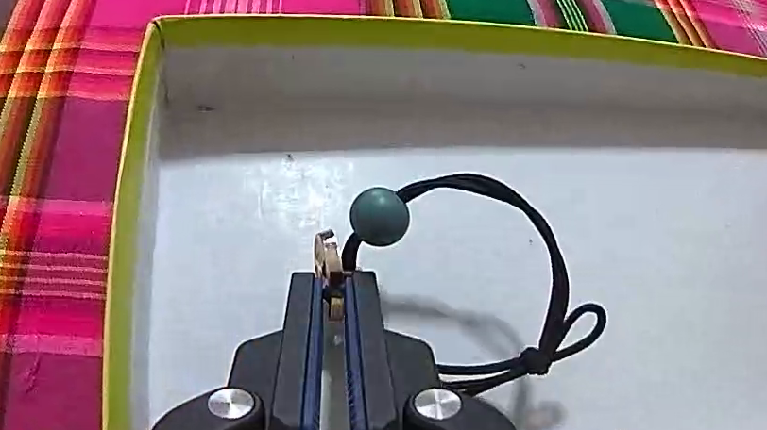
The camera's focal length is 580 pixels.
<question>To move the white box at x=533, y=45 farther from the frame's centre, would a left or right pan of the camera help?</question>
<answer>left</answer>
<question>Suppose the image is mirrored across its horizontal midline. Is the white box at x=533, y=45 then right or left of centre?</question>
<answer>right</answer>
